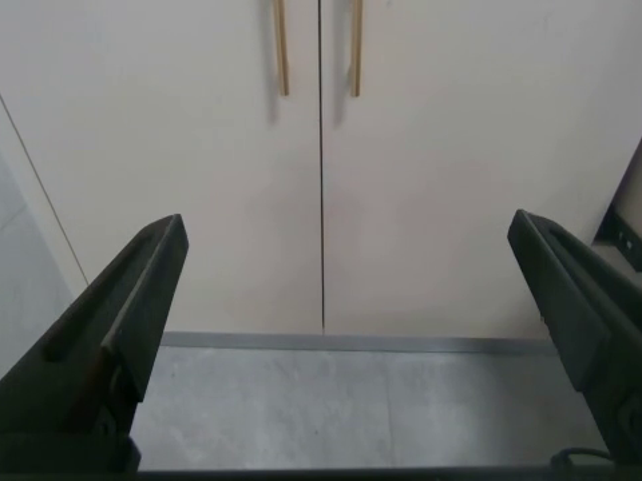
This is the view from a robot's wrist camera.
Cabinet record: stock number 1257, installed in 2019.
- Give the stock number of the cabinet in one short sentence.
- The cabinet's stock number is 1257.
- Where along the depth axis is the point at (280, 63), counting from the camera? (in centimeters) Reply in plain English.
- Looks like 43.8 cm.
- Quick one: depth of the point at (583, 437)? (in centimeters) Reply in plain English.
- Estimated at 72.3 cm.
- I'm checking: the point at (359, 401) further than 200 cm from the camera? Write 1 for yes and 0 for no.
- 0
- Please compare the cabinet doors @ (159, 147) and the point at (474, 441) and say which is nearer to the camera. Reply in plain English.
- That's the cabinet doors @ (159, 147).
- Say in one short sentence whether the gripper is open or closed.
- The gripper is open.
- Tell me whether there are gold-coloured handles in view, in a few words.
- Yes, there are.
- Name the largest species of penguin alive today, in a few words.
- The emperor penguin
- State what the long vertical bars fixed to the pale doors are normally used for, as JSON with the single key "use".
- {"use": "pulling the doors open and closed"}
